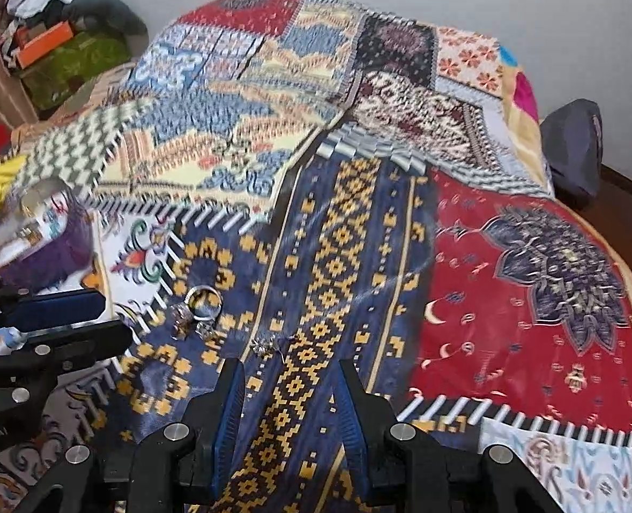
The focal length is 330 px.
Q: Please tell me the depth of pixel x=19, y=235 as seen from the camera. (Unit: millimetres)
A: 183
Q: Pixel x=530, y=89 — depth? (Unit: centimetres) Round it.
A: 50
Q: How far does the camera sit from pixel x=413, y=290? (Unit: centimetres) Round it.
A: 17
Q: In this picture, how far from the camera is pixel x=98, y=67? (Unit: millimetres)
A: 1172
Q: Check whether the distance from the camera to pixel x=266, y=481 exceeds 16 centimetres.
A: No.
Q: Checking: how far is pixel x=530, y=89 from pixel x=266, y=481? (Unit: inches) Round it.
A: 29
